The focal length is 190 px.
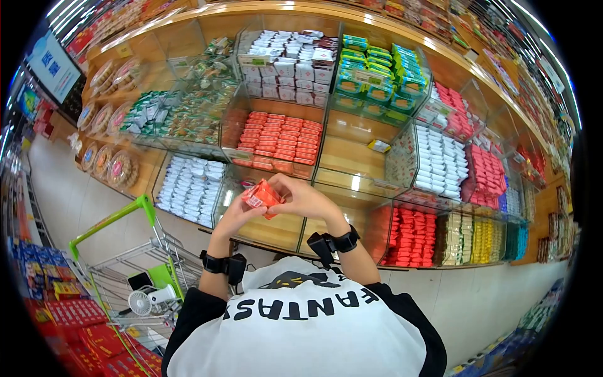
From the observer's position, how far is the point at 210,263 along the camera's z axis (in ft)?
1.123

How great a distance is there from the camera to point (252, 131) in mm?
684

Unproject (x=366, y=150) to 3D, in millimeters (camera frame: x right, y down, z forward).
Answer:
(310, -120, 760)

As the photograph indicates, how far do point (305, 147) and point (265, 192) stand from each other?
34.7 cm

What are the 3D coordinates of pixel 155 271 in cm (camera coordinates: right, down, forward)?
(-53.6, 36.3, 55.2)

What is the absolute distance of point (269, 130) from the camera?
2.235 ft

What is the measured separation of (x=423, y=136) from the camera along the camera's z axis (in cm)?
53.2

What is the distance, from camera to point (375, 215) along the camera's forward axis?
729 mm

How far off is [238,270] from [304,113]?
589 millimetres

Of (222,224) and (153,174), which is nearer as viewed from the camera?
(222,224)

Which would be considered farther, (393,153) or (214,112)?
(393,153)

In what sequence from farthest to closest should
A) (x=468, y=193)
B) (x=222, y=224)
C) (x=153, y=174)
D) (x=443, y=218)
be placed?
(x=153, y=174)
(x=443, y=218)
(x=468, y=193)
(x=222, y=224)

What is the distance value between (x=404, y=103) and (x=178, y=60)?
0.781 m

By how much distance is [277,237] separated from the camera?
761 millimetres

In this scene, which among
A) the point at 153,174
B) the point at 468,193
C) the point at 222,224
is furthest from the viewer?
the point at 153,174

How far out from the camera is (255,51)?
1.652 ft

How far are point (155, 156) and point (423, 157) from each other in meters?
1.239

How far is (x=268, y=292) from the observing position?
251mm

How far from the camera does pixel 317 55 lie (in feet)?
1.536

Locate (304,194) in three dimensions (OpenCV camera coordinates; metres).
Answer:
(0.023, 0.027, 0.343)

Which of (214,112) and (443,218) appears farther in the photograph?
(443,218)

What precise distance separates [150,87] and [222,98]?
1.825 feet

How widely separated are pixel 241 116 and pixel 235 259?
1.617 feet
